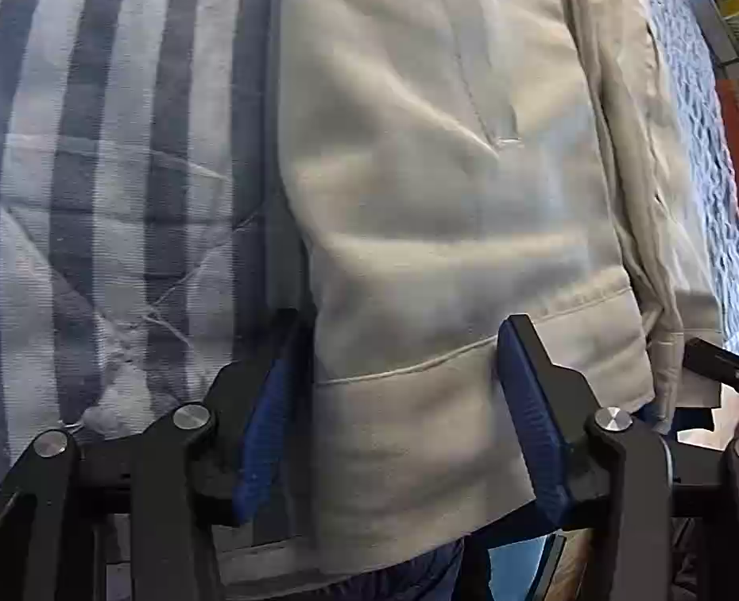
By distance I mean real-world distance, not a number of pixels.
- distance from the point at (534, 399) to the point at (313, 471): 5.4 cm
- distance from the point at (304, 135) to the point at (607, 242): 12.0 cm
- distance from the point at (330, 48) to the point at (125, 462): 9.9 cm
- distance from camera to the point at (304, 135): 10.6 cm
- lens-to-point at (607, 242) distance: 16.5 cm
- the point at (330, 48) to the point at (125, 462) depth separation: 3.1 cm
